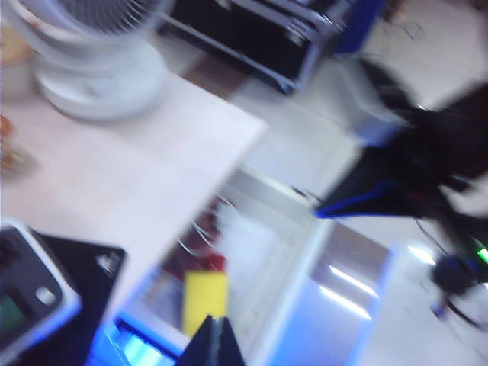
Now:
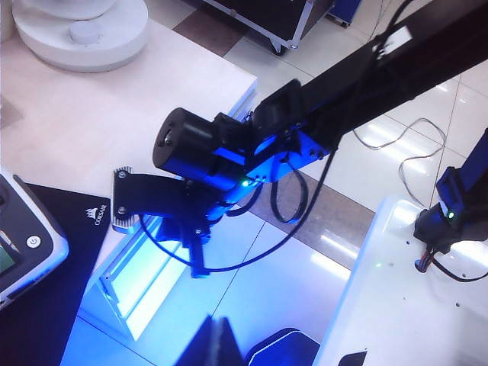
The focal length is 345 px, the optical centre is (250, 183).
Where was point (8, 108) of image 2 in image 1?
[25, 159]
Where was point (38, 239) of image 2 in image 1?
[50, 293]
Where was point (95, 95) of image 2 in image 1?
[110, 144]
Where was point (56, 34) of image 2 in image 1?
[74, 87]
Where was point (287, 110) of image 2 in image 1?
moved
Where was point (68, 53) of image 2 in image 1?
[84, 105]
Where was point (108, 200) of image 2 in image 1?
[121, 251]
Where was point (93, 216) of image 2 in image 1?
[107, 268]
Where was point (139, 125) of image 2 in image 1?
[151, 172]
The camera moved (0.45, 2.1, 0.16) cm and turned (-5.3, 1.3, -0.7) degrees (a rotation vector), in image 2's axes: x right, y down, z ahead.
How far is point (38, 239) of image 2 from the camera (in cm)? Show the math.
In image 1: (50, 293)
Lens distortion: small
With the camera's turn undone = (50, 293) rotated by (5.3, -1.3, 0.7) degrees = (43, 258)
Shift in y = 258 − 239 = 19 px
Pixels from centre = 258 − 183 = 75 px
Depth = (focal length × move down − pixels from centre × move ahead) ÷ shift = (345 × 2.1 − 75 × 0.16) ÷ 19 = (724.5 − 12) ÷ 19 = 712.5 ÷ 19 = 37.5 cm
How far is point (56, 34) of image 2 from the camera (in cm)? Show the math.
In image 1: (74, 87)
Lens distortion: small
With the camera's turn undone = (74, 87) rotated by (5.3, -1.3, 0.7) degrees = (60, 48)
Shift in y = 48 − 34 = 14 px
Pixels from centre = 48 − 183 = -135 px
Depth = (focal length × move down − pixels from centre × move ahead) ÷ shift = (345 × 2.1 − (-135) × 0.16) ÷ 14 = (724.5 − (-21.6)) ÷ 14 = 746.1 ÷ 14 = 53.3 cm
